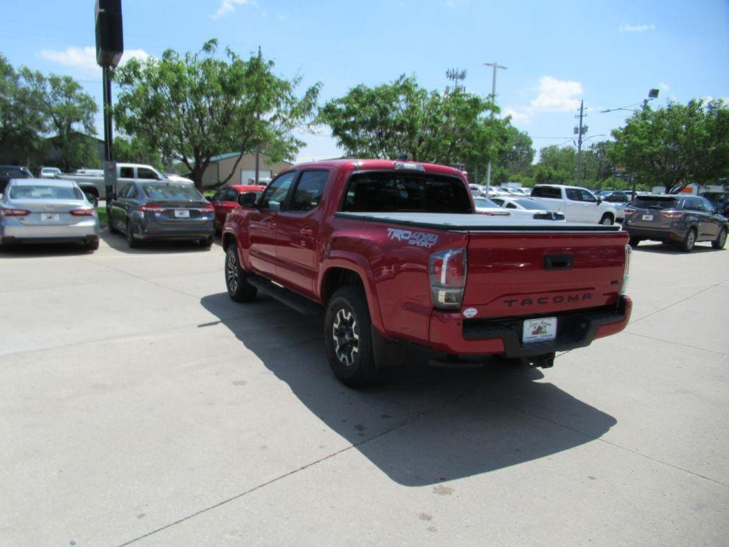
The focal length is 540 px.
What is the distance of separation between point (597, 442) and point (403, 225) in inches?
78.9

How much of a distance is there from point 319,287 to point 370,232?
0.98 metres

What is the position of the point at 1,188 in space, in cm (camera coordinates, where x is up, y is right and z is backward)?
(425, -1819, -2688)

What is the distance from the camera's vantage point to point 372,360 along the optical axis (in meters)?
4.13

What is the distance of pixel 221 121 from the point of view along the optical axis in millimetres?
15906

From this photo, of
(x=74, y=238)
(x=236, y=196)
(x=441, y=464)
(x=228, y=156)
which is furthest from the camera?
(x=228, y=156)

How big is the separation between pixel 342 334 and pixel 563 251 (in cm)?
184

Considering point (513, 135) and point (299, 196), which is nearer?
point (299, 196)

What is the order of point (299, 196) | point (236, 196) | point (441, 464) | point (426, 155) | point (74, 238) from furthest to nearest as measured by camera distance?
point (426, 155)
point (236, 196)
point (74, 238)
point (299, 196)
point (441, 464)

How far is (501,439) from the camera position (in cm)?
367

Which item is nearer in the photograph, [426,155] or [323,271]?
[323,271]

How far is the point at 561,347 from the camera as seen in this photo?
382 cm

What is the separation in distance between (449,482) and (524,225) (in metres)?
1.82

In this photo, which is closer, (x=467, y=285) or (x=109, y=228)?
(x=467, y=285)

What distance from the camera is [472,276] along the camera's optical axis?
11.1 feet

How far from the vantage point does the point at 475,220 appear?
4.16 m

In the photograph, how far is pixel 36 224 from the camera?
33.3ft

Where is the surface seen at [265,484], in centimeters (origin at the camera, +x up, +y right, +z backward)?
(-119, -56, -302)

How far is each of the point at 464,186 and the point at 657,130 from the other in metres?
26.2

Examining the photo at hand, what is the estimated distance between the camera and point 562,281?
3812mm

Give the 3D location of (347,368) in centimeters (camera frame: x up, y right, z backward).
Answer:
(-77, -14, -435)

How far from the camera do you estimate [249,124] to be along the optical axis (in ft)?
52.8

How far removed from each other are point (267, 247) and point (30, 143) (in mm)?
53121
